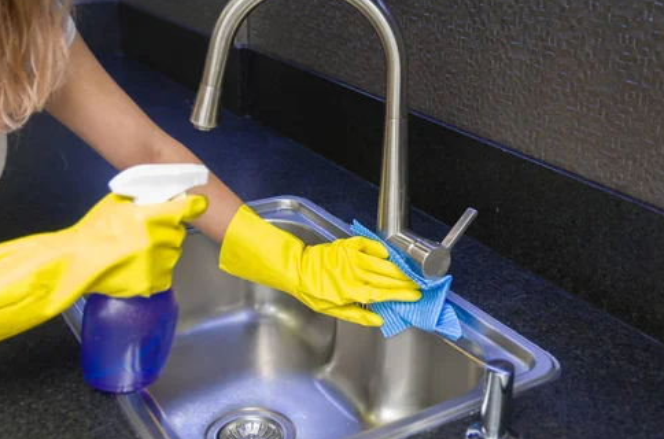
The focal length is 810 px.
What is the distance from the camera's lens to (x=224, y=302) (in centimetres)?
128

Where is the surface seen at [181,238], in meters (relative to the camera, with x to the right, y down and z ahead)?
(-0.15, 0.02, 0.82)

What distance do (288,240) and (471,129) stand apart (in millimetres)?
325

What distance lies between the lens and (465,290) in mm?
1070

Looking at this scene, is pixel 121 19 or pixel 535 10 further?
pixel 121 19

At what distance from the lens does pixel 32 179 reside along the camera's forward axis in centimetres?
149

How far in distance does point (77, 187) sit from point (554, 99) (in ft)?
2.79

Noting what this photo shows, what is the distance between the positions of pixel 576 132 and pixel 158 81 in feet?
4.28

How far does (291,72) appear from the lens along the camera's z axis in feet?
5.22

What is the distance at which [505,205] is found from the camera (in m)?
1.13

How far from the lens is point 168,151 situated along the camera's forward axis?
1.14 m

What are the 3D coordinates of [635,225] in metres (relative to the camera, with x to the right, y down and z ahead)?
(0.36, 0.01, 0.95)

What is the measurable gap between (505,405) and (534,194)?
39cm

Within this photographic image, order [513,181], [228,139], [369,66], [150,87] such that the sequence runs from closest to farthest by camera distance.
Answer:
[513,181]
[369,66]
[228,139]
[150,87]

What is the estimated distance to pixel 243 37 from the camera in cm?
173

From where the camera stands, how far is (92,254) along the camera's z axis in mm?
783

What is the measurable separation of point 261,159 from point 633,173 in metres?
0.77

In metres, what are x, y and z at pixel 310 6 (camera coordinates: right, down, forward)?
(-0.04, -0.40, 1.53)

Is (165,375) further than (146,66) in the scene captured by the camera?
No

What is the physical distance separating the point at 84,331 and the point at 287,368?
0.43 meters

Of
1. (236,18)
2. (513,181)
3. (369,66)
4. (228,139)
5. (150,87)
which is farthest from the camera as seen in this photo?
(150,87)

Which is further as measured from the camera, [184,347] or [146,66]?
[146,66]

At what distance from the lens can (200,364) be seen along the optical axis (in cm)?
120
